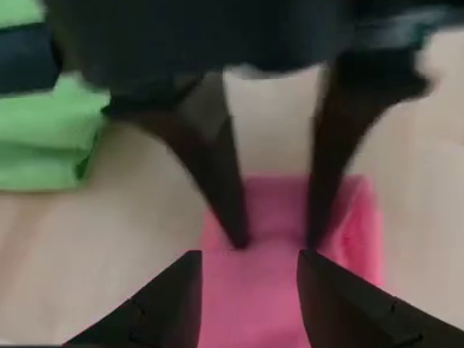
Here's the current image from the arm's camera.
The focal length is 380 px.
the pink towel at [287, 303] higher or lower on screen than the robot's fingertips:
lower
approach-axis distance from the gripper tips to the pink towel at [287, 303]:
5 centimetres
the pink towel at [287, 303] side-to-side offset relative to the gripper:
right: 2 centimetres
